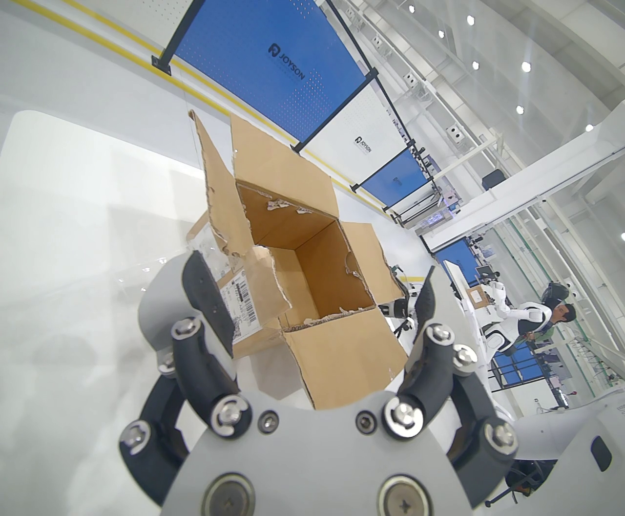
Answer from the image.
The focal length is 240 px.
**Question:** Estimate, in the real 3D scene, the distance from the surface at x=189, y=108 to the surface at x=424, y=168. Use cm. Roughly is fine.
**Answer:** 337 centimeters

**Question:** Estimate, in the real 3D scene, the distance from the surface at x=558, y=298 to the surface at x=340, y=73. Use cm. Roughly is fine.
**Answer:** 299 centimeters

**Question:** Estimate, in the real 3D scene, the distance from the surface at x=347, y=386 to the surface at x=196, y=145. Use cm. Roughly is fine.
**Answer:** 174 centimeters

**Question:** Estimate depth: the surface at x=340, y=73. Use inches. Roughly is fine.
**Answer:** 82 inches

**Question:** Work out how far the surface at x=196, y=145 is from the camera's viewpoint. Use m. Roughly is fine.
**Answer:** 1.51 meters

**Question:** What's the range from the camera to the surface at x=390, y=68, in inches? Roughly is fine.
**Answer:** 208 inches

